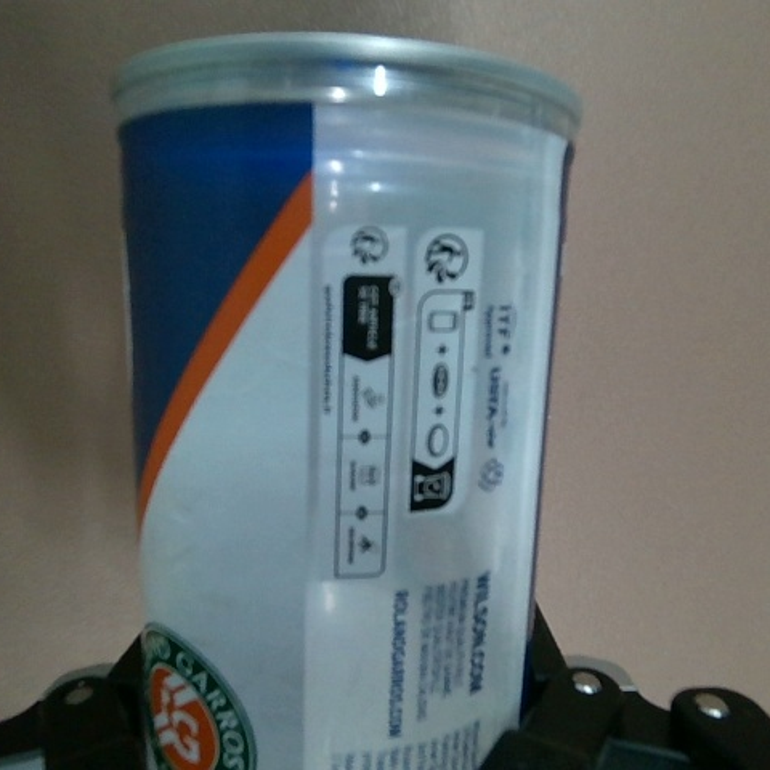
To line the tool tip up with the can at (344, 199), do you move up or down in the image? Answer in a sentence.
=> It has to go up to point at the can at (344, 199).
what is distance of the can at (344, 199) to the camera
Answer in centimeters. Tell me briefly.
=> About 8.7 centimeters.
